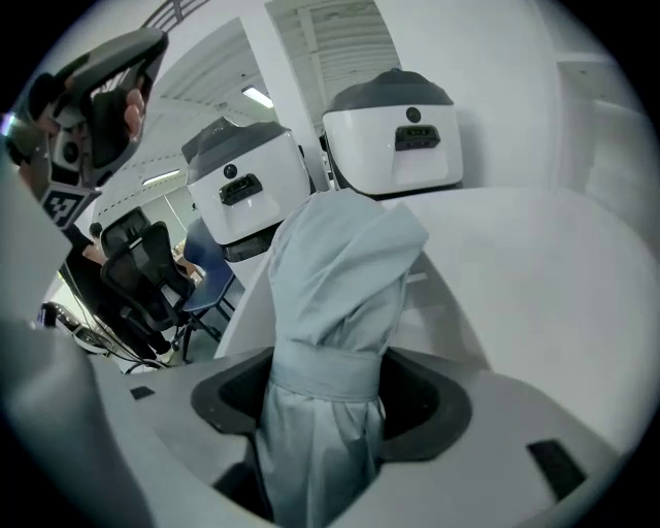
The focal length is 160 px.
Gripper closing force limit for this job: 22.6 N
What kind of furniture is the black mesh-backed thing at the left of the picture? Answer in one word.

Chair

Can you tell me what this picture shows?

A wrist camera view shows a pale grey-blue, wrapped fabric item between dark gripper jaws, with two white and grey machines behind a white surface and office chairs off to the left.

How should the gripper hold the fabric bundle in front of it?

Gently, around its middle

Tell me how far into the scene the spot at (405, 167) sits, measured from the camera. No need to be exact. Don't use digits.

Forty-four centimetres

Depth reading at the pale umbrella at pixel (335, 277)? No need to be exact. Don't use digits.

Eight centimetres

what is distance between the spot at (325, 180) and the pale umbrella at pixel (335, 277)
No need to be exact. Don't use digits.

One hundred nineteen centimetres

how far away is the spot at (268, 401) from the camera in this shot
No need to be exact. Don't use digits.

Seven centimetres

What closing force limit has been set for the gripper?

22.6 N

